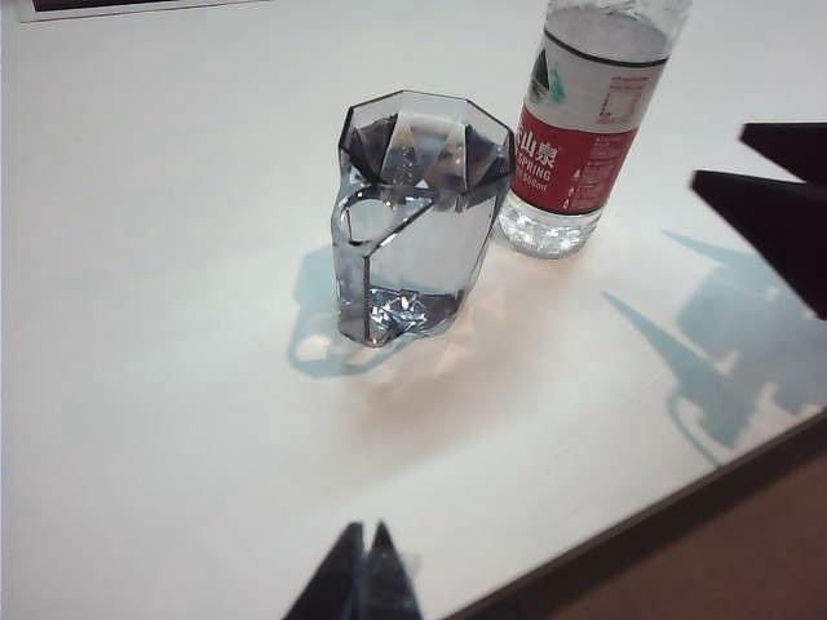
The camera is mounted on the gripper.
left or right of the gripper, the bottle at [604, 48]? right
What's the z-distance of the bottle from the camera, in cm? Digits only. 27.7
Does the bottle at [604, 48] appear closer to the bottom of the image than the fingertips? no
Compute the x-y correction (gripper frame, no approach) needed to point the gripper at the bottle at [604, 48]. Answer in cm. right: 9.1, up: 5.3
